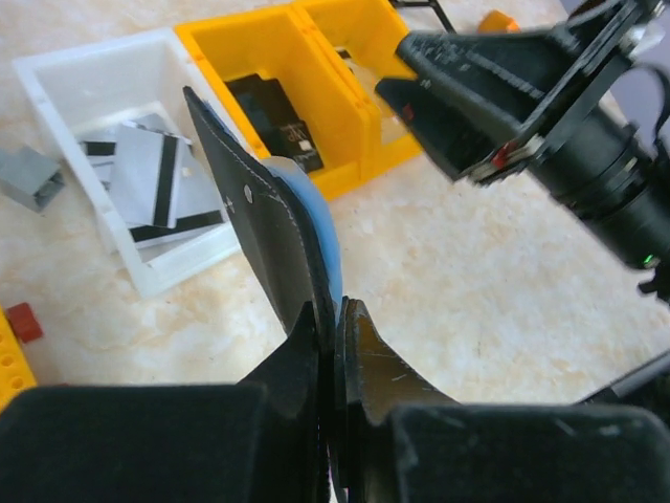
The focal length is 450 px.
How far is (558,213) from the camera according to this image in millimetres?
590

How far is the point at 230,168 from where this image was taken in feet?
0.50

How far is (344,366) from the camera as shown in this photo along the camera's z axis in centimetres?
10.2

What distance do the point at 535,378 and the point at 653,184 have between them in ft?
0.94

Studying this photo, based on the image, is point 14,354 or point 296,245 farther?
point 14,354

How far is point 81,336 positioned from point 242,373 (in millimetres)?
123

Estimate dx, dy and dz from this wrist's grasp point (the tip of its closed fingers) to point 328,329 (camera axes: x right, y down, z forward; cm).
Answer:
(-0.2, 0.0, -3.6)

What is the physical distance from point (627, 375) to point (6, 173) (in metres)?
0.66

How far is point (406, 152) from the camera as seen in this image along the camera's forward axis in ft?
1.56

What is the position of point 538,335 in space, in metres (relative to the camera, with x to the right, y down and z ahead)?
(0.229, 0.095, 0.505)

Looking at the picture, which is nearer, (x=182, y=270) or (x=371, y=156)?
(x=182, y=270)

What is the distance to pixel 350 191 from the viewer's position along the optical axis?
0.47 m

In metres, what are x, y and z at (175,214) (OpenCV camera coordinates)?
(-0.136, -0.032, 0.384)

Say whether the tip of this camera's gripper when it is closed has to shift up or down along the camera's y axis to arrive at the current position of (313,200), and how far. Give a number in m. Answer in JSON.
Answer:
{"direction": "up", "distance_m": 0.034}

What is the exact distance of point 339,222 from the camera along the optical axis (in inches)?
17.90

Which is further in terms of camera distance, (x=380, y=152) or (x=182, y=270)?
(x=380, y=152)

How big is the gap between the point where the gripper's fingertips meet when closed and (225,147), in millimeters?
66

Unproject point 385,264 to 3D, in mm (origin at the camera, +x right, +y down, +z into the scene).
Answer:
(51, 13, 459)

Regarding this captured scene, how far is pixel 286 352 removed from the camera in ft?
0.34

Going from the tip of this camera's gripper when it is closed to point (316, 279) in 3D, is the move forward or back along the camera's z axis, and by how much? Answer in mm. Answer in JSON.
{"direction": "back", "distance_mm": 32}

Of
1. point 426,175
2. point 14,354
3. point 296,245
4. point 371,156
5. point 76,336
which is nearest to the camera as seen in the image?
point 296,245

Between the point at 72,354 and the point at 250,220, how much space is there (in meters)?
0.25

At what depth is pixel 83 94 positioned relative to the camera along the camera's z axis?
1.153ft

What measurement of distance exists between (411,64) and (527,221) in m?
0.38

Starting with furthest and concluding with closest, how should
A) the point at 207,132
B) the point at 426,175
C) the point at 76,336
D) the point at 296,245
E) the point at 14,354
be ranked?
the point at 426,175, the point at 76,336, the point at 14,354, the point at 207,132, the point at 296,245

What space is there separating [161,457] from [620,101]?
3.114 feet

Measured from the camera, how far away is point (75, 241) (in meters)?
0.35
